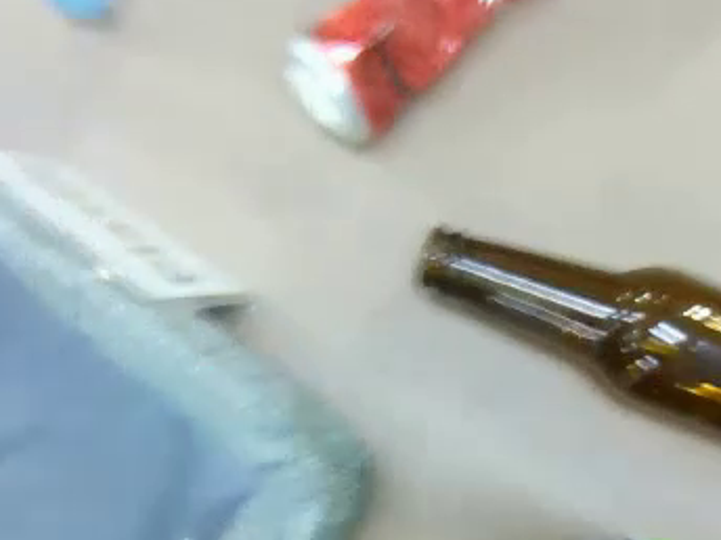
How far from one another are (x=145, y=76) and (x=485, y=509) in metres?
0.250

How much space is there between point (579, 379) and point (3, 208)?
0.733 feet

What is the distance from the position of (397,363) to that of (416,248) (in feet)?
0.159

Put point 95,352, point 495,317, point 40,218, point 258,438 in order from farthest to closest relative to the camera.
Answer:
point 95,352, point 495,317, point 40,218, point 258,438

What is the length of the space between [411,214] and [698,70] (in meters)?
0.154

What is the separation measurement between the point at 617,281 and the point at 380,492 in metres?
0.123

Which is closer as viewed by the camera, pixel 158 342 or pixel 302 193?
pixel 158 342

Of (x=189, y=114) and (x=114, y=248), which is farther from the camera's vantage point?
(x=189, y=114)

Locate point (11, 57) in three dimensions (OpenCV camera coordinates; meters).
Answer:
(-0.182, -0.116, 0.360)

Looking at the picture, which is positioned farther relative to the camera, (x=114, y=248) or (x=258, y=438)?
(x=114, y=248)

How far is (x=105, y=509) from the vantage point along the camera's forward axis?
292mm

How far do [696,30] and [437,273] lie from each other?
18.7 cm

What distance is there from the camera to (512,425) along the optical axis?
291 millimetres

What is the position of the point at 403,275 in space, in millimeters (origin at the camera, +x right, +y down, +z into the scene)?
(18, 2, 311)

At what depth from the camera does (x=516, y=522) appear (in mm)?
281

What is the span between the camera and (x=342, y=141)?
1.078 ft

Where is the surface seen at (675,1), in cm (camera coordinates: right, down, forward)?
(15.1, -13.6, 33.4)

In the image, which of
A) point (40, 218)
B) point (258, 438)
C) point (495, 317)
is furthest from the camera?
point (495, 317)

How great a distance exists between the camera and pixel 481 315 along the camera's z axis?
0.304m

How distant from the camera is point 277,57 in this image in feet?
1.123

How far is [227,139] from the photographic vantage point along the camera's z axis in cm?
33.5

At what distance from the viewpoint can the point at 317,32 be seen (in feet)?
0.974

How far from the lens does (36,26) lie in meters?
0.363
